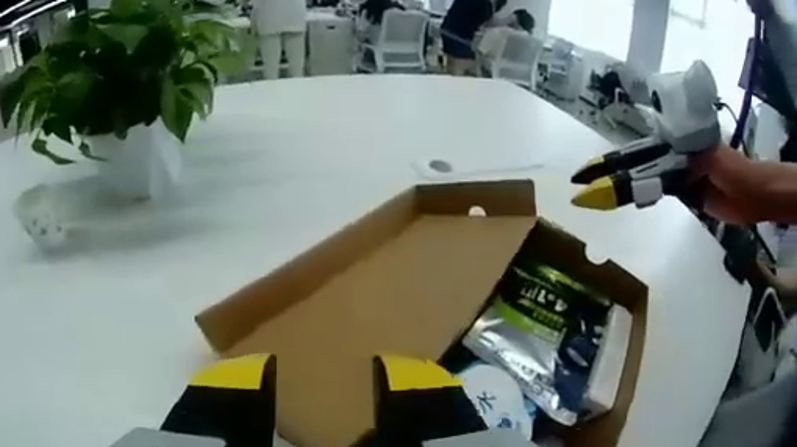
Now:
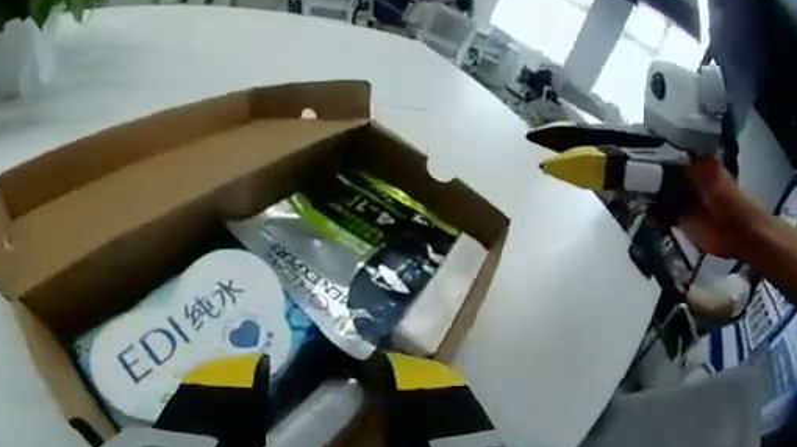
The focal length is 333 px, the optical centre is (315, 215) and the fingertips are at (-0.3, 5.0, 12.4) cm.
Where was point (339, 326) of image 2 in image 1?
[553, 404]
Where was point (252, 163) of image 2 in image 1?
[458, 277]
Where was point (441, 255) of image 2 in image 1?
[601, 326]
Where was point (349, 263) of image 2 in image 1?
[547, 351]
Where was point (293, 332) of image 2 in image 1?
[530, 417]
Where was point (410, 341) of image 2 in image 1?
[596, 403]
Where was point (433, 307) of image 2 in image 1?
[605, 372]
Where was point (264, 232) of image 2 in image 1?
[484, 339]
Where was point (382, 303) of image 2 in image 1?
[573, 379]
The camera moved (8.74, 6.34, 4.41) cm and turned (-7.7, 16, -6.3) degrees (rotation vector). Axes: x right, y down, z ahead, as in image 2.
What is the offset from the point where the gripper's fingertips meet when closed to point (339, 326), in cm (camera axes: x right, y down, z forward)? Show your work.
In image 1: (553, 404)
Lens distortion: too large to triangulate
Depth ≈ 17.1 cm
Right of the camera ≈ 1.3 cm
Down from the camera ≈ 5.9 cm
Offset = (right, down, depth) - fingertips = (1.3, 5.9, 17.1) - (-0.3, 5.0, 12.4) = (1.6, 0.9, 4.7) cm
Would closing now pinch that exact spot? no
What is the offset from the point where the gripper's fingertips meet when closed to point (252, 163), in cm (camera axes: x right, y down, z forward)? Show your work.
In image 1: (458, 277)
Lens distortion: too large to triangulate
Depth ≈ 20.6 cm
Right of the camera = (x - centre x) * depth / focal length = (252 - 315) * 20.6 / 333 = -3.9 cm
Down from the camera = (y - centre y) * depth / focal length = (163 - 215) * 20.6 / 333 = -3.2 cm
Offset = (right, down, depth) - fingertips = (-3.9, -3.2, 20.6) - (-0.3, 5.0, 12.4) = (-3.6, -8.2, 8.2) cm
Would closing now pinch that exact spot? no
